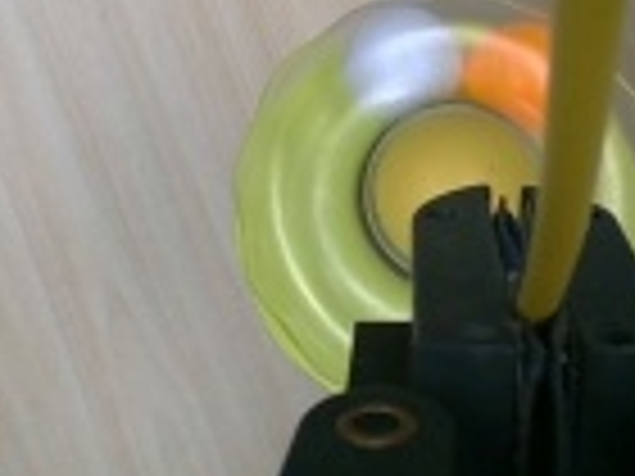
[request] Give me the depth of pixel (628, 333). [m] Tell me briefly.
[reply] In this image, the depth of pixel (628, 333) is roughly 0.080 m.
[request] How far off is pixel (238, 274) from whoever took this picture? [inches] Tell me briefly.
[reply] Pixel (238, 274) appears at a camera distance of 13.9 in.
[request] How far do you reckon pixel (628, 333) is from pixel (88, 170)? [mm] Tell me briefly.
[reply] The direct distance between pixel (628, 333) and pixel (88, 170) works out to 297 mm.
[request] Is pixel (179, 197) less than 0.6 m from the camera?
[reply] Yes.
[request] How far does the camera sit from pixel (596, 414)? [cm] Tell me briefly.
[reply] The z-distance from the camera to pixel (596, 414) is 7.9 cm.
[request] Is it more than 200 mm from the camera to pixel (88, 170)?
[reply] Yes.
